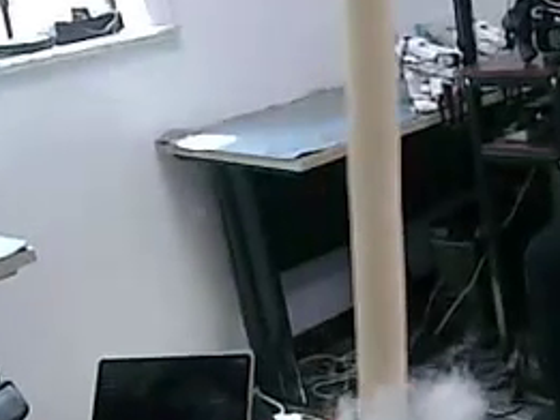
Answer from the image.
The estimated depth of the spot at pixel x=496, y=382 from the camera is 7 feet.
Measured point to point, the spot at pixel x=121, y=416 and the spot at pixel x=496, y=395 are 3 feet apart.
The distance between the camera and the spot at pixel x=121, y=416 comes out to 4 feet.
